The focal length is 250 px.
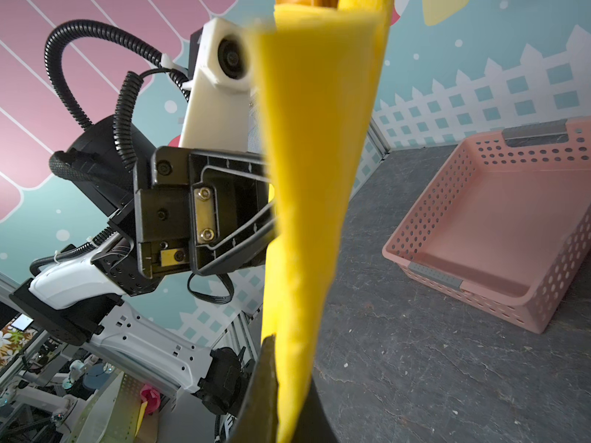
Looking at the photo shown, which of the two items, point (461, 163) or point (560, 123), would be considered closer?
point (560, 123)

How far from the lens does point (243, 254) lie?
11.6 cm

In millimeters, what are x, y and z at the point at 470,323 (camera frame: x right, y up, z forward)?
(249, -136, 374)

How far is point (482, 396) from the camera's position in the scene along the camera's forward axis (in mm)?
318

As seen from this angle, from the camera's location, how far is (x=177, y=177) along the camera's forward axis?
13.2 cm

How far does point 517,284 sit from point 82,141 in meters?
0.521

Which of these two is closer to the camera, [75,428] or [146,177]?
[146,177]

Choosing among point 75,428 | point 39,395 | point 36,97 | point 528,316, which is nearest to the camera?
point 528,316

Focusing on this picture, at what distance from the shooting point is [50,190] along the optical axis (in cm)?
57.7

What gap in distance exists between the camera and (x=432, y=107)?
2.189 feet

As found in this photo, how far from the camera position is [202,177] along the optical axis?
127 millimetres

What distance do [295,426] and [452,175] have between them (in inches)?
21.89

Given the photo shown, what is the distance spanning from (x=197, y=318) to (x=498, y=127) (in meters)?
0.928

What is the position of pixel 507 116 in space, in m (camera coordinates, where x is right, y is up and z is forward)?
(0.459, 0.214, 0.556)

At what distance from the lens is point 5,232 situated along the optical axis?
1.831 ft

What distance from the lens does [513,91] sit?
512 mm

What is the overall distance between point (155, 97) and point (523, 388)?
0.860m

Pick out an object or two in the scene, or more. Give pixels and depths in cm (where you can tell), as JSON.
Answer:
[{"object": "pink basket", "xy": [583, 230]}, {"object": "paper napkin", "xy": [314, 172]}, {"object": "table", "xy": [433, 383], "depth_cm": 35.7}]
